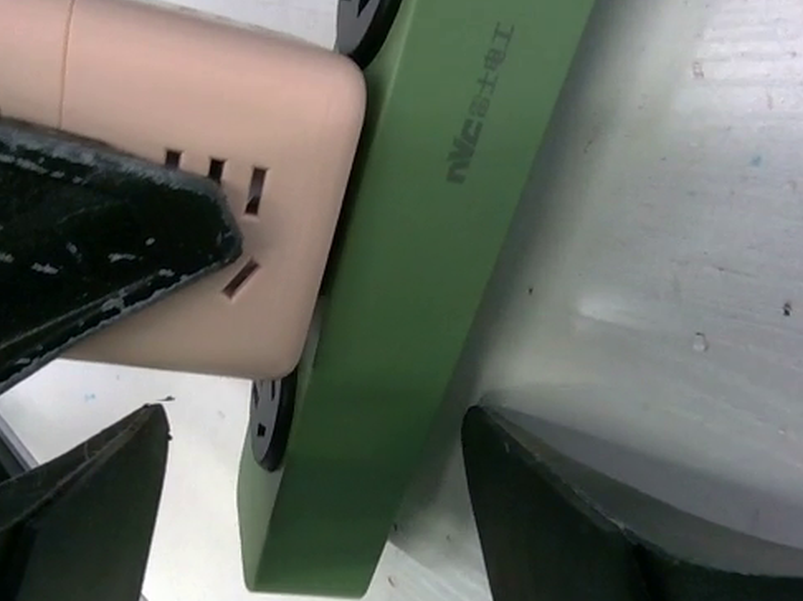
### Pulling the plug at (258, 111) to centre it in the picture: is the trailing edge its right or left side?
Left.

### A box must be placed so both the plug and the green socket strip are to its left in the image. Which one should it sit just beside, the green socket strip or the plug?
The green socket strip.

